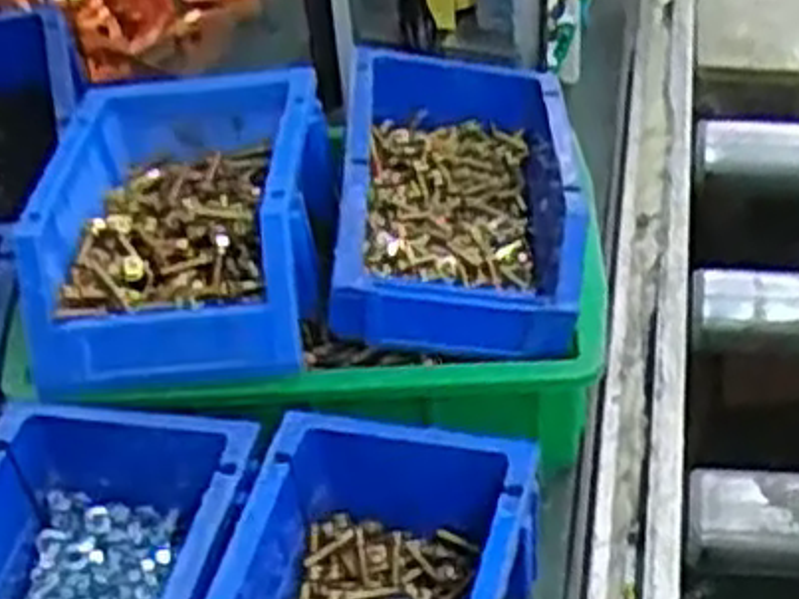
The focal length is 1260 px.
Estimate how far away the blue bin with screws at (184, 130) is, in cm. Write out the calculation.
Edge pixels: (178, 79), (178, 383)
True size ≈ 12.9 cm
Size in pixels = 383 - 79 = 304 px
Distance from the camera = focal length · true size / size in pixels = 1260 · 12.9 / 304 = 53.5 cm
